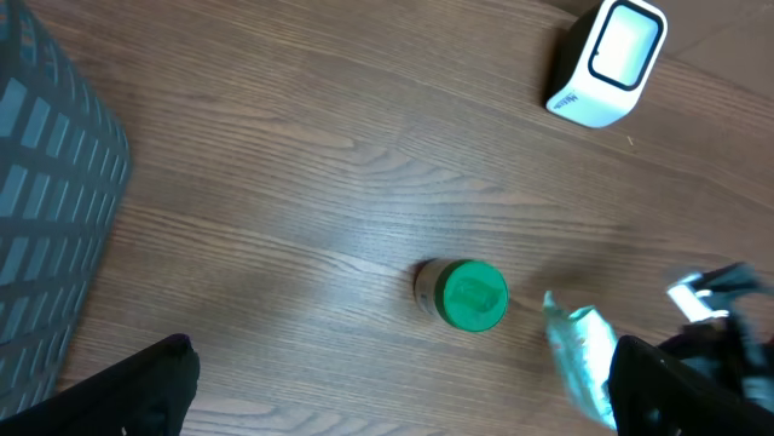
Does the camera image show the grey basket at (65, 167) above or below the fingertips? Above
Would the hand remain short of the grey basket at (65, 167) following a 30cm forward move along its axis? Nope
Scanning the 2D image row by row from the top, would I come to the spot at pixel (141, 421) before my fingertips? Nope
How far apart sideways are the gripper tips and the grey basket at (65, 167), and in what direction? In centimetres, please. 19.7cm left
